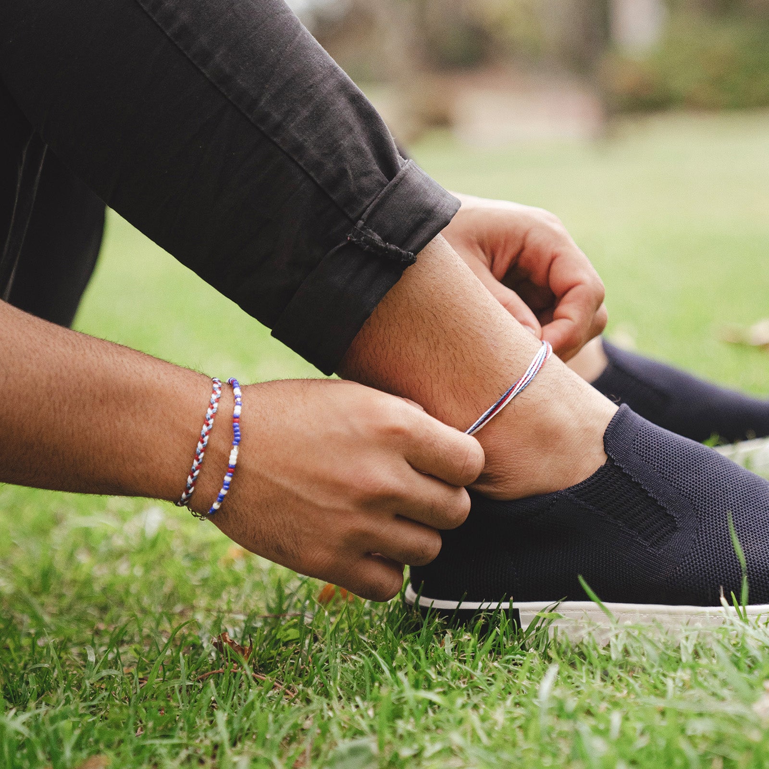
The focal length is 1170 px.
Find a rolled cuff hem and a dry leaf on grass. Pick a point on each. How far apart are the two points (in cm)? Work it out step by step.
Rolled cuff hem: at (365, 267), depth ≈ 52.7 cm
Dry leaf on grass: at (245, 655), depth ≈ 58.0 cm
Difference in the image plane ≈ 19.7 cm
Depth difference = 58.0 - 52.7 = 5.3 cm
Straight-line distance = √(difference in the image plane² + depth difference²) = √(19.7² + 5.3²) = 20.4 cm
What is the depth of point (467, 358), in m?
0.564
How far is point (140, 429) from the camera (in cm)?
52.8
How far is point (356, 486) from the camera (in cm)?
53.9
